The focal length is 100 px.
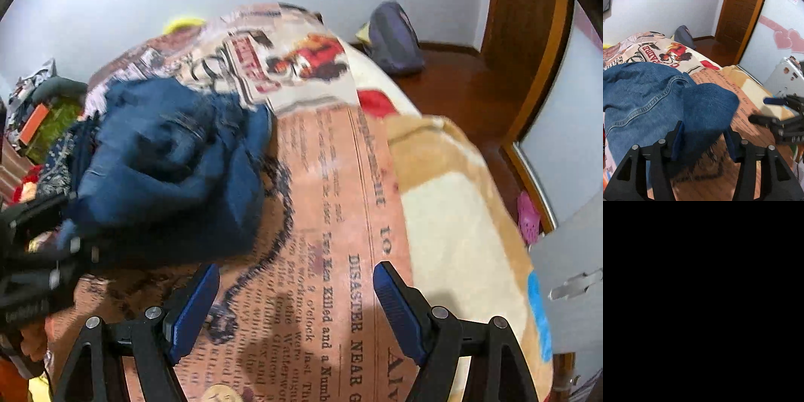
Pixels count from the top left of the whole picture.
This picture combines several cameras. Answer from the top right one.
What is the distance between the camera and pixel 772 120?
111 millimetres

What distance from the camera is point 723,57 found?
1.396 meters

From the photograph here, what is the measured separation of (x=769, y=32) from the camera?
23.60 inches

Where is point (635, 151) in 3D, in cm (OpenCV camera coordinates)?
(-5.6, 4.2, 5.4)

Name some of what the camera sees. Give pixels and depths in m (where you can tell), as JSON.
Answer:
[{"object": "blue denim garment", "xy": [646, 99]}, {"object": "printed bedspread", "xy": [679, 52], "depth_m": 0.421}, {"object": "white cabinet", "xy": [788, 74]}, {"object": "wooden door", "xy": [739, 27], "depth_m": 1.278}]

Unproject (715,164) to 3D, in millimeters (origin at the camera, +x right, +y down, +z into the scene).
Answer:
(22, 118, 147)

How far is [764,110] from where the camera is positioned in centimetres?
26.4

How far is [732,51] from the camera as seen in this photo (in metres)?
1.617

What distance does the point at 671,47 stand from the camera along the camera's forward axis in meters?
0.414

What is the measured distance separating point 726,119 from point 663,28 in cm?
149.5

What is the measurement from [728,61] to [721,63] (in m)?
0.165

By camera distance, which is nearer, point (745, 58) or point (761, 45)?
point (761, 45)

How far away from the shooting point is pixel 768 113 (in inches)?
10.22

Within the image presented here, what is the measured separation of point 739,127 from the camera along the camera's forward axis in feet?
0.756

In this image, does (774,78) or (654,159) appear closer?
(654,159)

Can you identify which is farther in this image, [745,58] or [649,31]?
[745,58]

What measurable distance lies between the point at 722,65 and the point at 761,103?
1.116 metres

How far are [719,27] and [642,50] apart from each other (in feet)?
6.154
